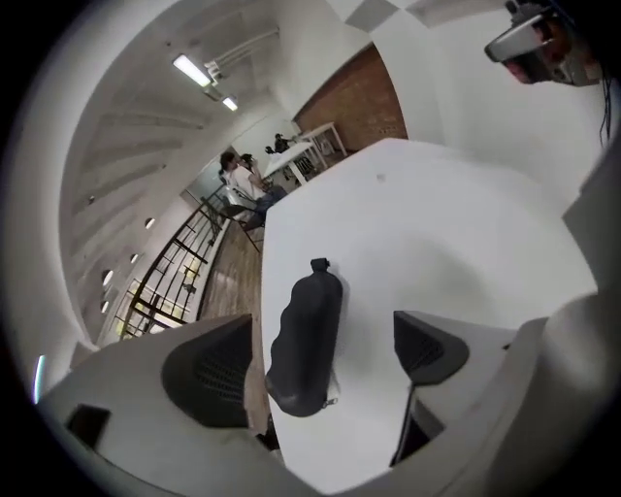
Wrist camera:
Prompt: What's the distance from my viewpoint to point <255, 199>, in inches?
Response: about 64 inches

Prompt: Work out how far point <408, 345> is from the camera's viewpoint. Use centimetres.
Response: about 5 centimetres

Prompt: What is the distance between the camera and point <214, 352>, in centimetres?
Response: about 4 centimetres

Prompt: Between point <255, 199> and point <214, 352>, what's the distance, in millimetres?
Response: about 1818 millimetres

